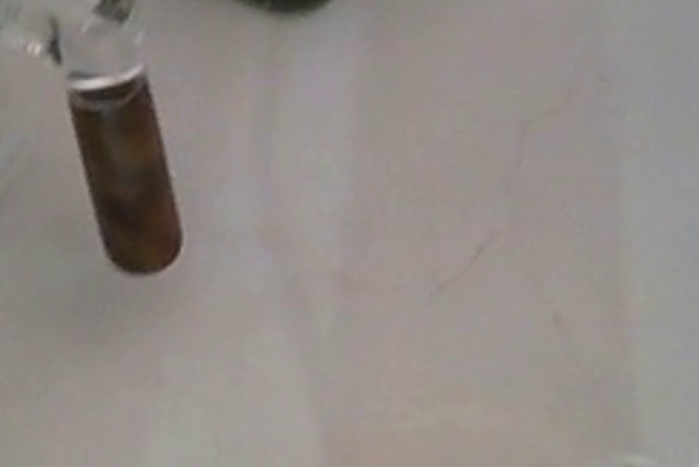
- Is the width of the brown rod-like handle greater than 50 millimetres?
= nope
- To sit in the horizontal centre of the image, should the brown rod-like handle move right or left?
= right
